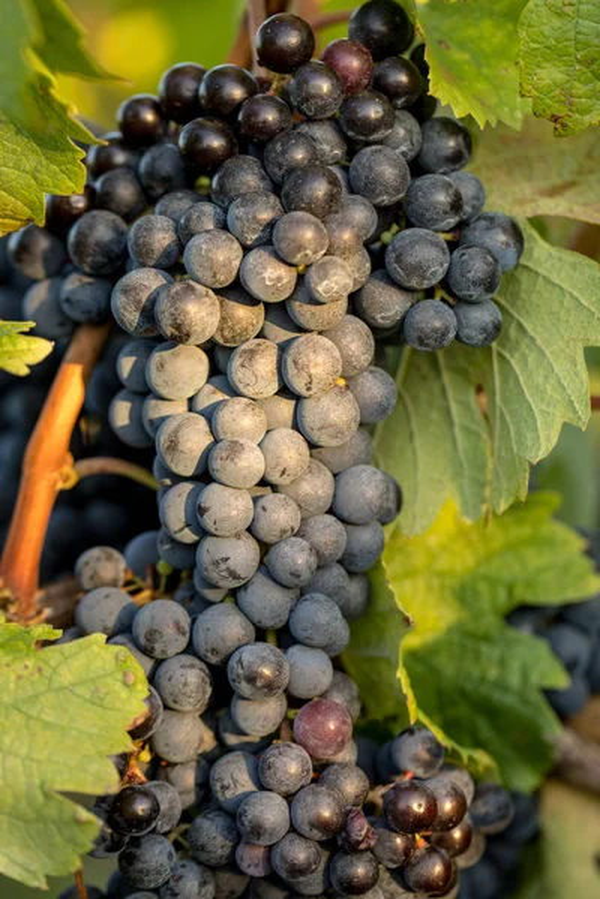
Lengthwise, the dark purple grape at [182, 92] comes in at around 14 mm.
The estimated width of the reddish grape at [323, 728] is 12 mm.
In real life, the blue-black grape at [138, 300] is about 14 mm long.
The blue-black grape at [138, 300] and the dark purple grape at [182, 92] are 52 mm apart.
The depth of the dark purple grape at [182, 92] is 349 mm.
